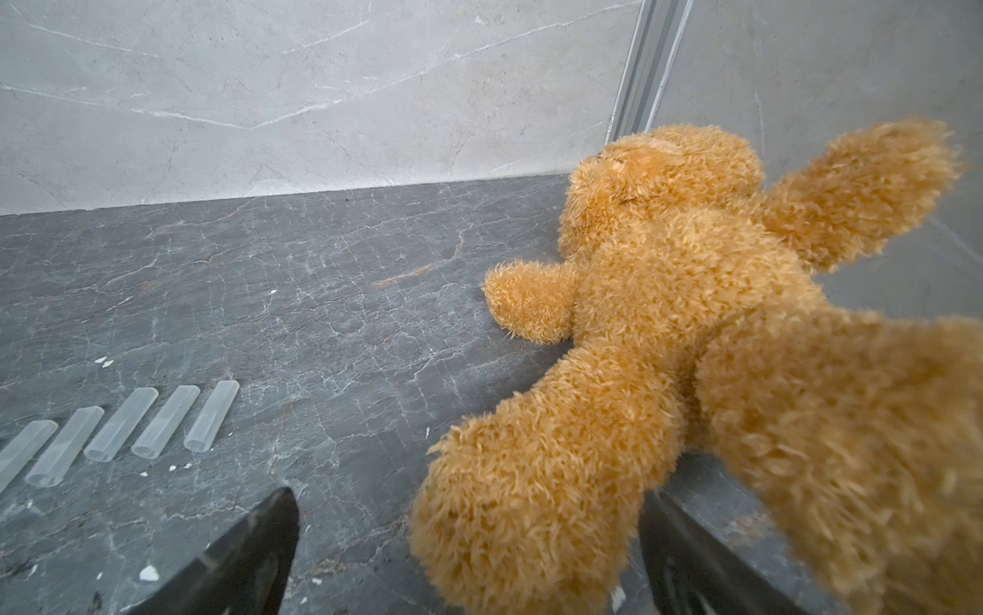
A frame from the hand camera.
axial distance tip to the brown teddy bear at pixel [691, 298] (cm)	8.5
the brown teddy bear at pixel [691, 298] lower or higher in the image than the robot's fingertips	higher
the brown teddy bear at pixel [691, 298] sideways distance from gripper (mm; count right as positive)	102
